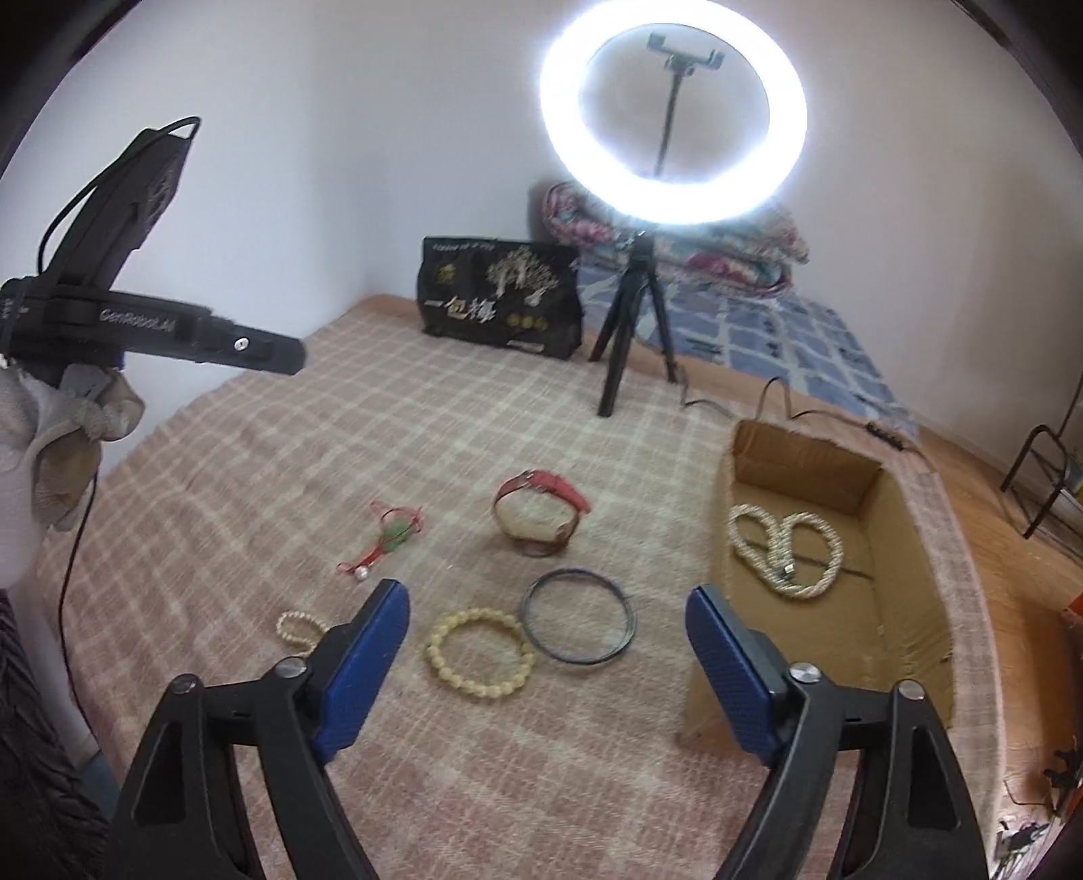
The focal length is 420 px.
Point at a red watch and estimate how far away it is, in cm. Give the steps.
Pixel: (539, 533)
Edge pixels: (508, 480), (568, 540)
Size in pixels = sqrt((568 - 508)**2 + (540 - 480)**2) = 85 px
True size ~ 6.0 cm
Distance from the camera = focal length * true size / size in pixels = 420 * 6.0 / 85 = 29.6 cm
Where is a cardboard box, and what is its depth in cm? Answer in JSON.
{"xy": [878, 627], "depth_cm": 22.7}
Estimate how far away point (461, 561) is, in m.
0.28
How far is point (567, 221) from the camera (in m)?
1.03
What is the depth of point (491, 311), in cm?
52.6
